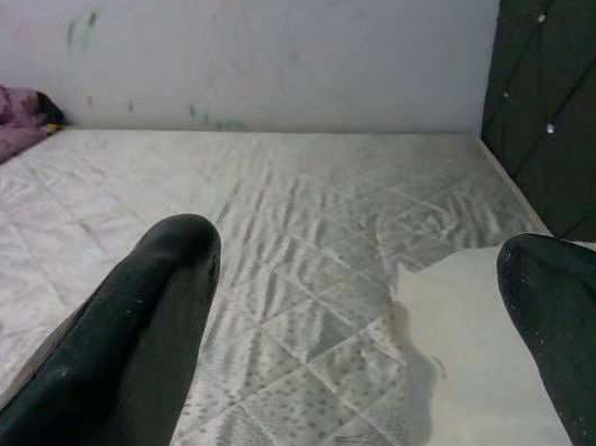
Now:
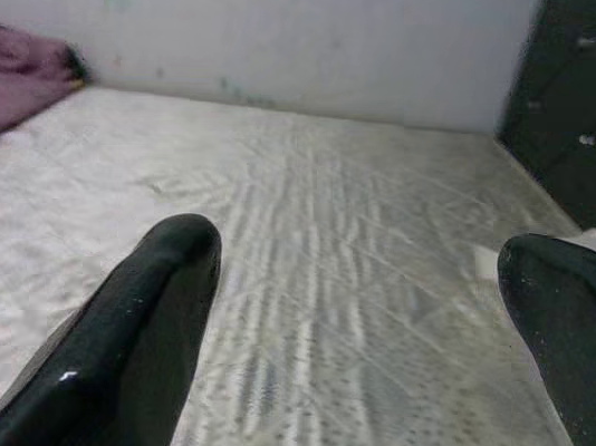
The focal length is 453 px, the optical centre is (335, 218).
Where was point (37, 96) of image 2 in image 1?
[6, 145]
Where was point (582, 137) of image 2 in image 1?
[548, 126]
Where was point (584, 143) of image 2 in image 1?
[550, 132]
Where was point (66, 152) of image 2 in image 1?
[17, 197]
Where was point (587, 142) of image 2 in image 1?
[553, 130]
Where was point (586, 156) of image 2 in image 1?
[552, 147]
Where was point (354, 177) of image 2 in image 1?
[302, 195]
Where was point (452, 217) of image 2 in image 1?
[400, 230]
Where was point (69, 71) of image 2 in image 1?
[42, 117]
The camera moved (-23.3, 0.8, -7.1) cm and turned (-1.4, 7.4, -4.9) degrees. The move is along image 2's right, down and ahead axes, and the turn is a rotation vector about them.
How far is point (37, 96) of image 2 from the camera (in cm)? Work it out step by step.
Same point in image 1: (6, 145)
Lens distortion: small
Without the rotation = (6, 145) rotated by (1.4, -7.4, 4.9) degrees = (-86, 91)
Shift in x = -86 − 37 = -123 px
Pixels from centre = -86 − 335 = -421 px
Depth = (focal length × move right − pixels from centre × move ahead) / shift = (453 × (-23.3) − (-421) × (-7.1)) / (-123) = (-10554.9 − 2989.1) / (-123) = -13544 / (-123) = 110.1 cm
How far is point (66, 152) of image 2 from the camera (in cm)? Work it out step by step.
Same point in image 1: (17, 197)
Lens distortion: small
Without the rotation = (17, 197) rotated by (1.4, -7.4, 4.9) degrees = (-77, 150)
Shift in x = -77 − 66 = -143 px
Pixels from centre = -77 − 335 = -412 px
Depth = (focal length × move right − pixels from centre × move ahead) / shift = (453 × (-23.3) − (-412) × (-7.1)) / (-143) = (-10554.9 − 2925.2) / (-143) = -13480.1 / (-143) = 94.3 cm
